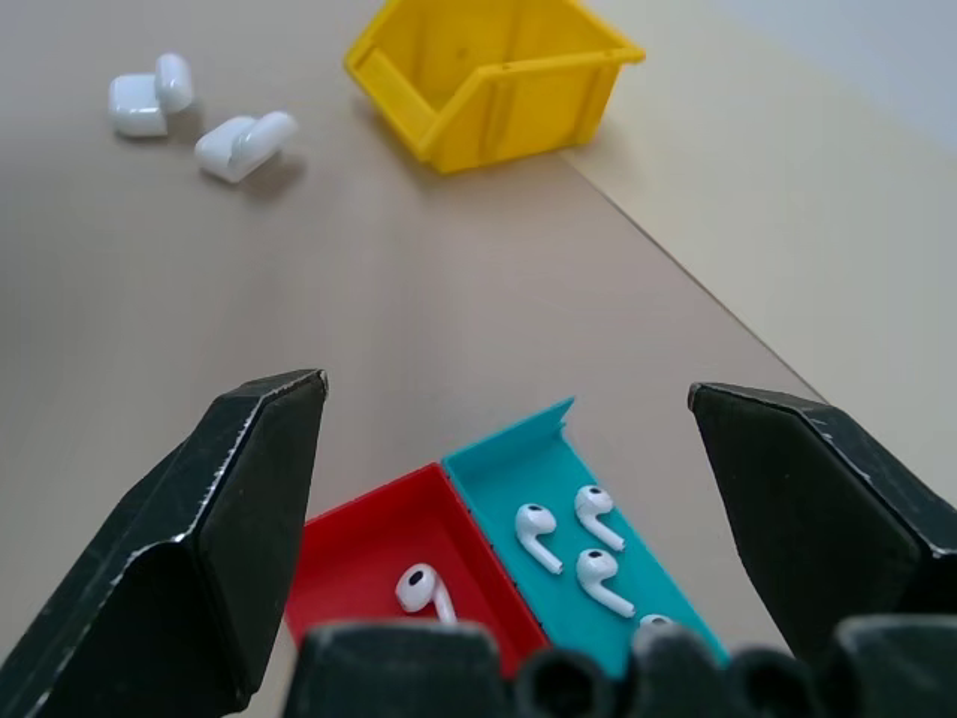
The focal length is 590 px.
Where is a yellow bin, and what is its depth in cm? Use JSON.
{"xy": [494, 72], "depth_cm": 34.8}
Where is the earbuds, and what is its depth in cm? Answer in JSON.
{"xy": [597, 567], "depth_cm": 23.5}
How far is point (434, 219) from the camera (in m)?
0.373
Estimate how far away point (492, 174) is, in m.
0.414
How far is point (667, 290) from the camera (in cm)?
37.0
